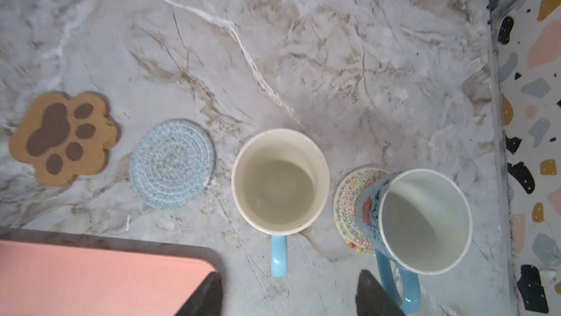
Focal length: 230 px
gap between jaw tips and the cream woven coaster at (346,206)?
21.2 cm
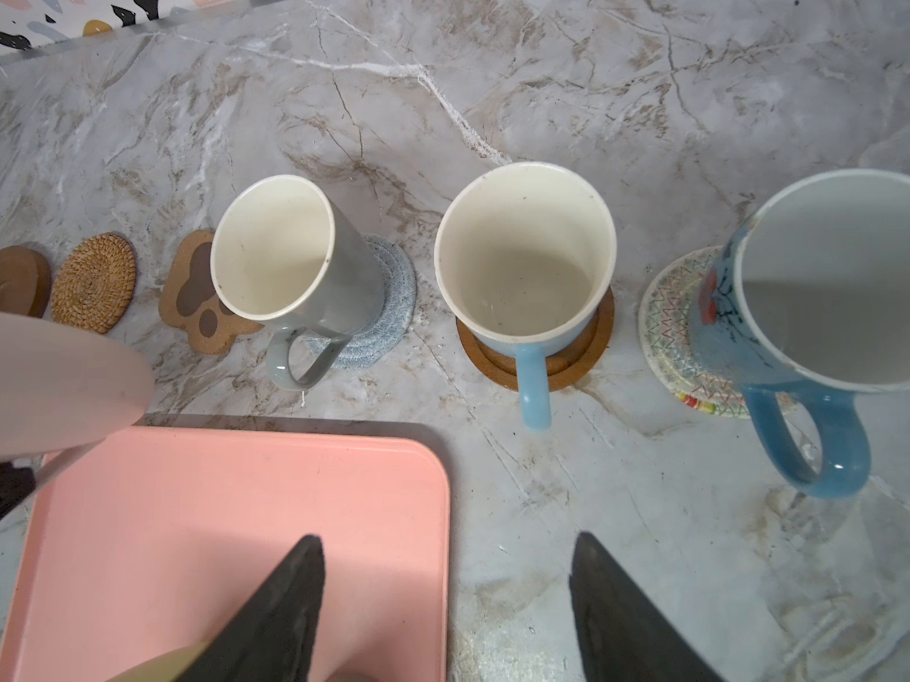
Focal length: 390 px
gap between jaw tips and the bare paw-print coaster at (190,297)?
36.1 cm
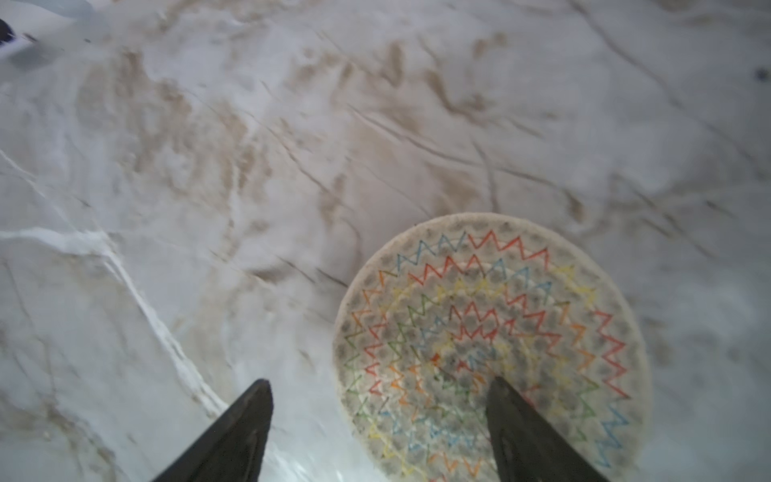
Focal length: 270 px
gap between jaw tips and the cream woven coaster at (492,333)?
4.6 cm
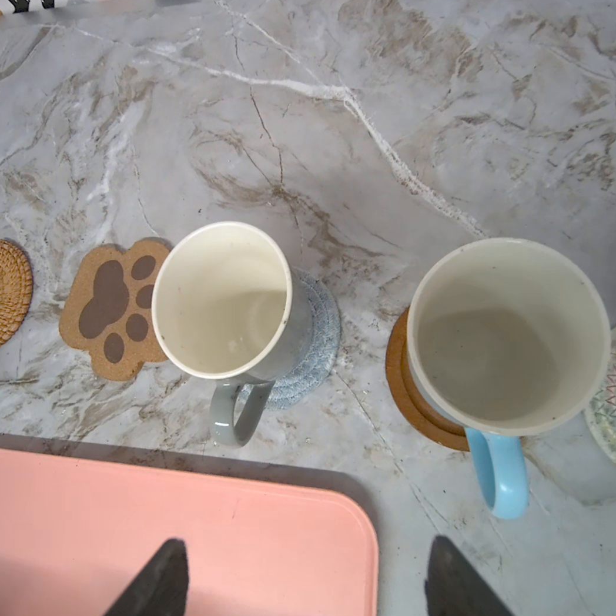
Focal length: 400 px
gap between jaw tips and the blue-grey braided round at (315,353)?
20.8 cm
